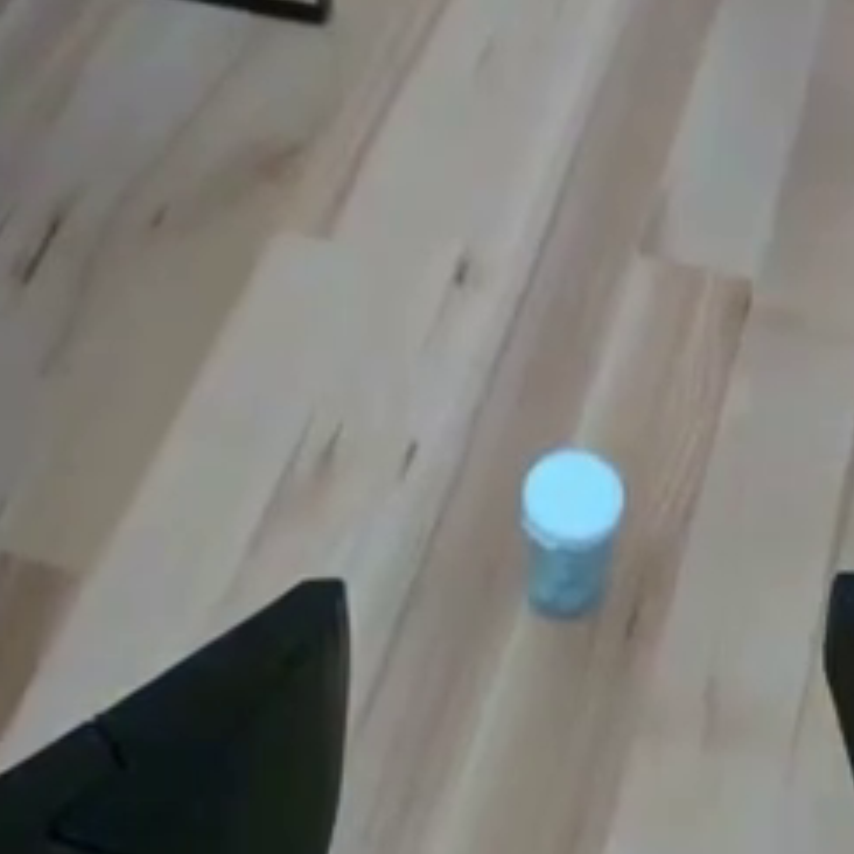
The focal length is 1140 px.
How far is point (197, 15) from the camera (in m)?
0.489
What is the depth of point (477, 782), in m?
0.325
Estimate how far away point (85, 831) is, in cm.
6.0
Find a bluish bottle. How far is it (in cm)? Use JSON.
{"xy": [572, 530], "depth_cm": 29.6}
